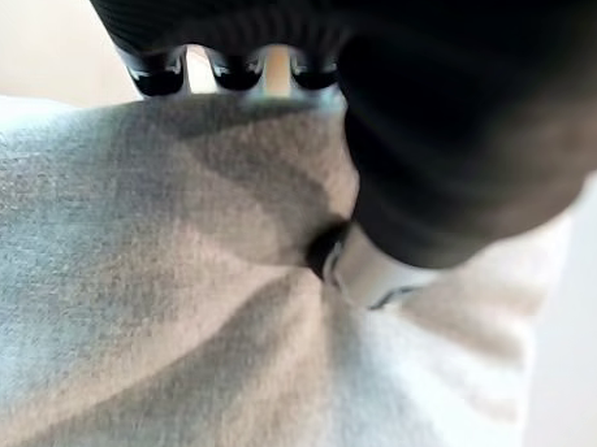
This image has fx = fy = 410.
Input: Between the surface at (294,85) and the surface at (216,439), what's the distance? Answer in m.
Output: 0.100 m
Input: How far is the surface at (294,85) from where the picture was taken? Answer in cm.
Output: 12.5 cm
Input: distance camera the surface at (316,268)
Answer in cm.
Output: 12.6 cm
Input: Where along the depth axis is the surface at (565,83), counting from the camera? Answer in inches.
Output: 1.8 in
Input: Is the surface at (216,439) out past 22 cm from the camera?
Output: no
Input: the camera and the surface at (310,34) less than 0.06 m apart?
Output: no
